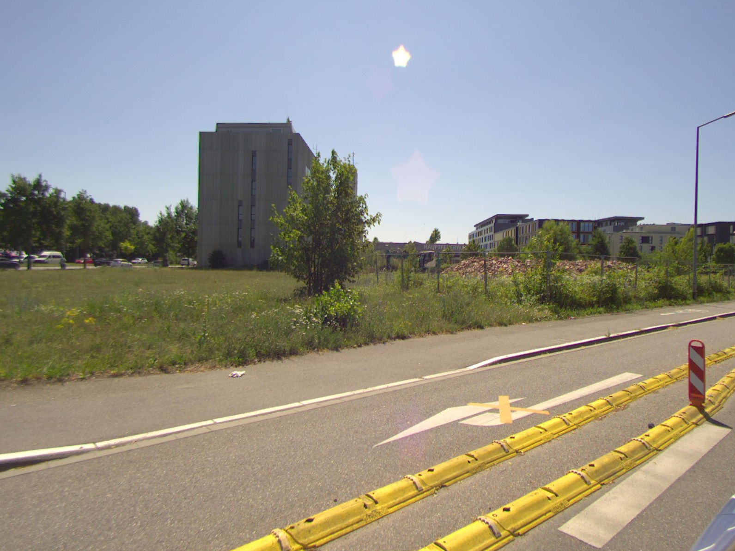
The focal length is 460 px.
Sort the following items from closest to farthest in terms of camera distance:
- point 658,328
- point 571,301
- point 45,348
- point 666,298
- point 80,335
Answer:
point 45,348 → point 80,335 → point 658,328 → point 571,301 → point 666,298

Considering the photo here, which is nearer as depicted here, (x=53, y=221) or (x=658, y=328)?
(x=658, y=328)

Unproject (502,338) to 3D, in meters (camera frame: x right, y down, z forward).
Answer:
(2.79, 1.25, 9.40)

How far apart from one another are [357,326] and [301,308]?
1.15 meters

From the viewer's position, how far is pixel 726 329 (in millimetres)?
12245

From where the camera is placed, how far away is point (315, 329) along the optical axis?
8.56 m

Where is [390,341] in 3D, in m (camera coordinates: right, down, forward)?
(0.45, 1.22, 8.89)

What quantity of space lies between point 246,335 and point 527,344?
17.3 feet

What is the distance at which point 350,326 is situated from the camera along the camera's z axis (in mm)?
8838

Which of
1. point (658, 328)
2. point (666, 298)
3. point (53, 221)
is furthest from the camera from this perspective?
point (53, 221)

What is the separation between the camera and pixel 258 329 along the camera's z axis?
27.6ft

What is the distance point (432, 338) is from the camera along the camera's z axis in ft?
30.4

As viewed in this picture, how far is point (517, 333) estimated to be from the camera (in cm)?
1016

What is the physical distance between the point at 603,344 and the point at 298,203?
10.6 meters

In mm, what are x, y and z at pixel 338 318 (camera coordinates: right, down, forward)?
(-555, 802, 8995)

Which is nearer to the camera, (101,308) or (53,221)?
(101,308)

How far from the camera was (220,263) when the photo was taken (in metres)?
77.2

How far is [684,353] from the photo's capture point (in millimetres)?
8484

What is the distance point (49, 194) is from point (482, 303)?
55870mm

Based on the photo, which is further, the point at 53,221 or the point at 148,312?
the point at 53,221

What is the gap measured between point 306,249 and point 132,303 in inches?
257

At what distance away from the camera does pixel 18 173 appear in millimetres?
52916

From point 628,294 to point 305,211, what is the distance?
13007 millimetres
